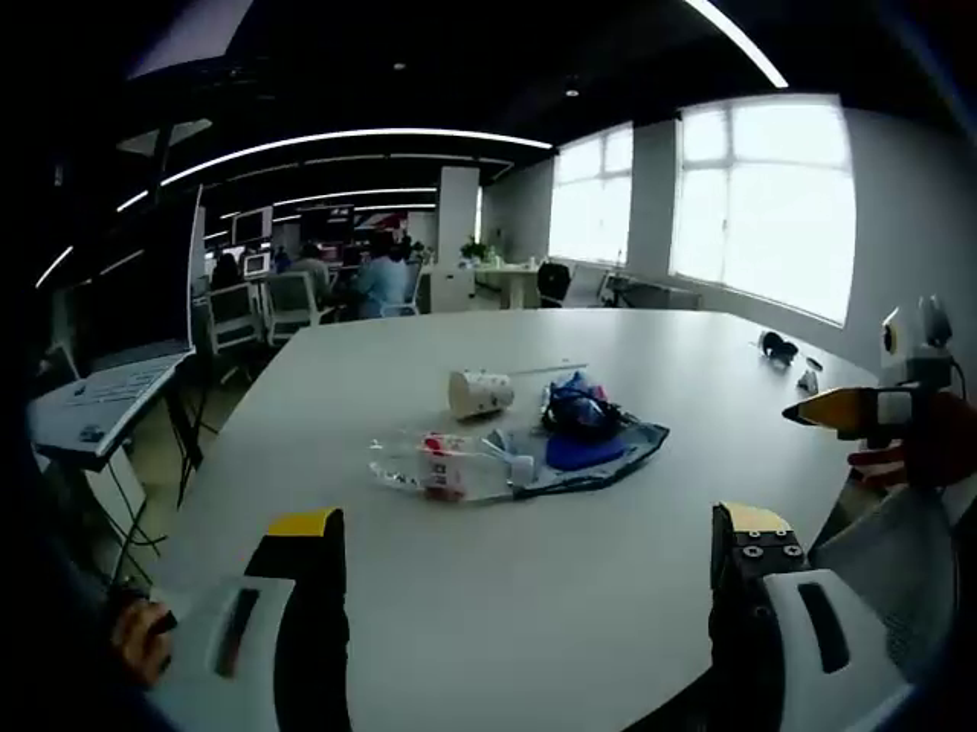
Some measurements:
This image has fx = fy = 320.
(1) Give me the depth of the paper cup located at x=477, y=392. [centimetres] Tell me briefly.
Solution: 44 centimetres or so.
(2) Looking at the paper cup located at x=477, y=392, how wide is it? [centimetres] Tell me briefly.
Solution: Around 6 centimetres, I'd say.
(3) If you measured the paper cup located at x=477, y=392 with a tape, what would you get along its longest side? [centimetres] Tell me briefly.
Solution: 9 centimetres end to end.
